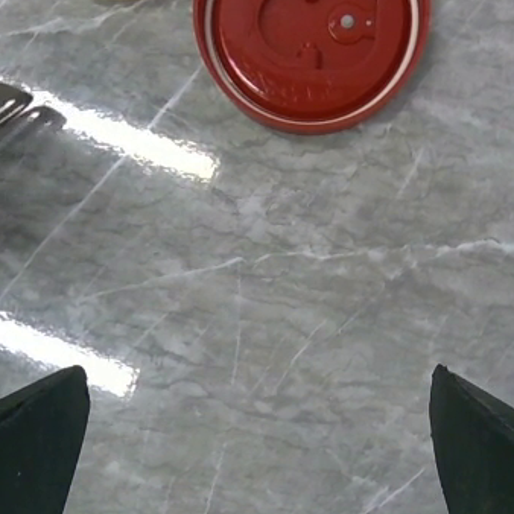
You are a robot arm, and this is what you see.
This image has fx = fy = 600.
(1) Identify whether the red lid seen at (310, 31) is left or right of the gripper in the image.
[A] left [B] right
Solution: B
(2) What distance is the red lid seen at (310, 31) from the camera at?
[A] 12.1in [B] 26.4in [C] 57.3in
Solution: A
